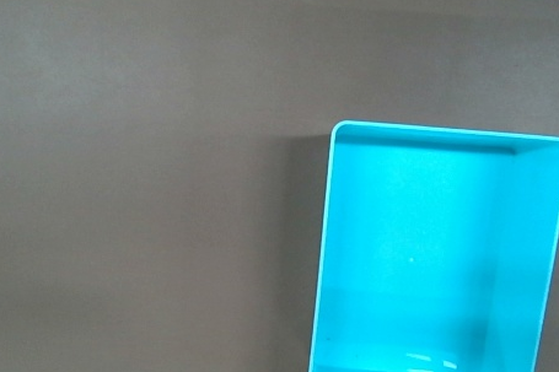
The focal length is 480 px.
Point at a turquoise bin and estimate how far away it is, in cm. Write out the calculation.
Pixel: (442, 216)
Opposite edges: (320, 264), (548, 286)
Size in pixels = √((548 - 320)² + (286 - 264)²) = 229 px
True size ≈ 24.1 cm
Depth = focal length · true size / size in pixels = 480 · 24.1 / 229 = 50.5 cm
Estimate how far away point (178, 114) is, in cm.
54.6
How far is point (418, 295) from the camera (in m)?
0.570
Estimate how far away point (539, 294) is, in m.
0.483
